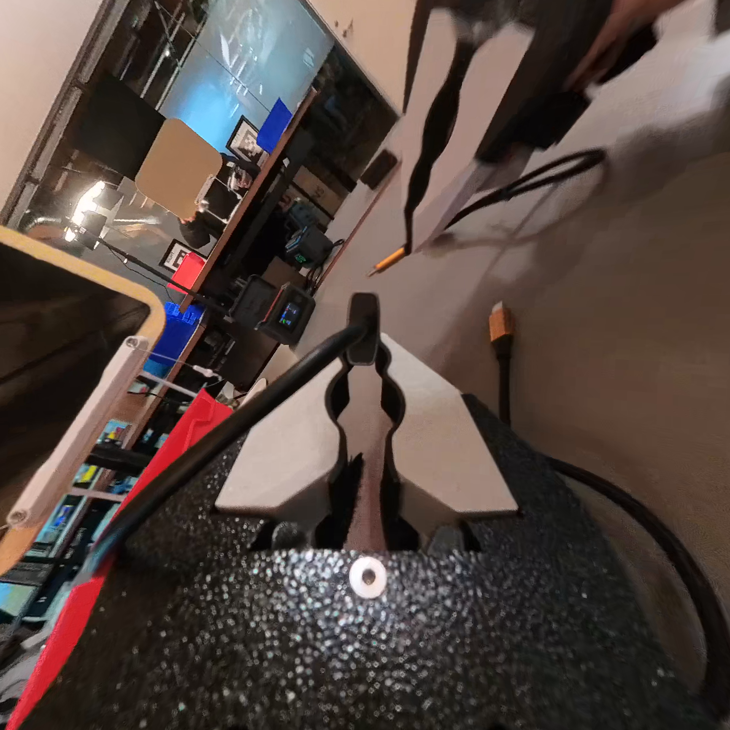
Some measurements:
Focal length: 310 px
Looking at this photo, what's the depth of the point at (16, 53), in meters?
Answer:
The depth is 2.39 m.
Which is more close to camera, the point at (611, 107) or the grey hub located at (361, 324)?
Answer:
the grey hub located at (361, 324)
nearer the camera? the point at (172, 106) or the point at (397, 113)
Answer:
The point at (172, 106) is closest.
